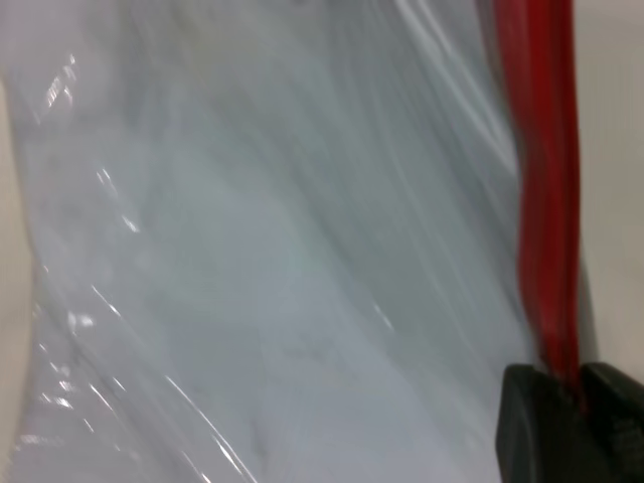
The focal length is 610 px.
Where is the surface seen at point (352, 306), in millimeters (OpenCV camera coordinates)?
(14, 22, 229)

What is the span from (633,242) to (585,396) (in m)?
0.110

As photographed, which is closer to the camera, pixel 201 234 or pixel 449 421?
pixel 449 421

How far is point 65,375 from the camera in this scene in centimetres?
25.1

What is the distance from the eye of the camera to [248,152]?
0.250 metres

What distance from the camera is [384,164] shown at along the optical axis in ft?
0.767

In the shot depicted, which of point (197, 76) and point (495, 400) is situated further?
point (197, 76)

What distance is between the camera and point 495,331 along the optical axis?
213 mm

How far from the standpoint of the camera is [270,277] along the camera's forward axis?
0.785 ft

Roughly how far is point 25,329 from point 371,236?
0.497 feet

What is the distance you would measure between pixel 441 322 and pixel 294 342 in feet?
0.181

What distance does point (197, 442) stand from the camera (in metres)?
0.232

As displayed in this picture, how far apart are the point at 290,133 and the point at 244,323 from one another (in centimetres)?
7.8

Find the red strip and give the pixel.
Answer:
[543, 200]

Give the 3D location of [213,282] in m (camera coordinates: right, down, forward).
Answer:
(-0.041, 0.014, 0.244)

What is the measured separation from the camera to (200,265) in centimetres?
24.7

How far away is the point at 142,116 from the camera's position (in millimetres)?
265
